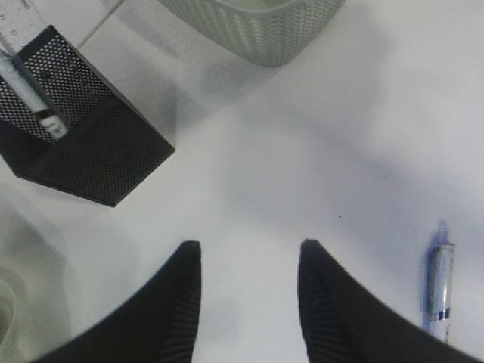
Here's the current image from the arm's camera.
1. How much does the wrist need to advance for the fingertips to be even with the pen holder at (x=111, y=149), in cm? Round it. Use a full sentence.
For the fingertips to be even with the pen holder at (x=111, y=149), the arm must advance 14 cm.
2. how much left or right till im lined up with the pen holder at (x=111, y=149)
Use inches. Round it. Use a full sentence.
The horizontal offset in the image from the tool tip to the pen holder at (x=111, y=149) is 4 in left.
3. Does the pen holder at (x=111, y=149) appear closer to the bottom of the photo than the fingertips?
No.
